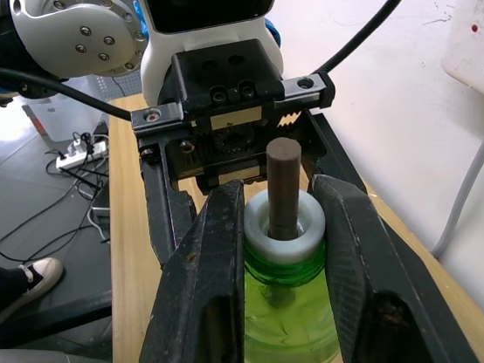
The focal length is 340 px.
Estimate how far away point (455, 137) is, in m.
0.278
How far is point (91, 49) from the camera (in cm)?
20.1
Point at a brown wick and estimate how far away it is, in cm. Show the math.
Pixel: (282, 184)
Edges: (283, 137), (283, 240)
Span in the image = 240 - 137 = 103 px
True span ≈ 2.5 cm
Distance from the camera = focal length · true span / span in the image = 340 · 2.5 / 103 = 8.3 cm
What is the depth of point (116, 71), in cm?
22.0
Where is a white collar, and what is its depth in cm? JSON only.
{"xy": [286, 251], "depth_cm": 7.9}
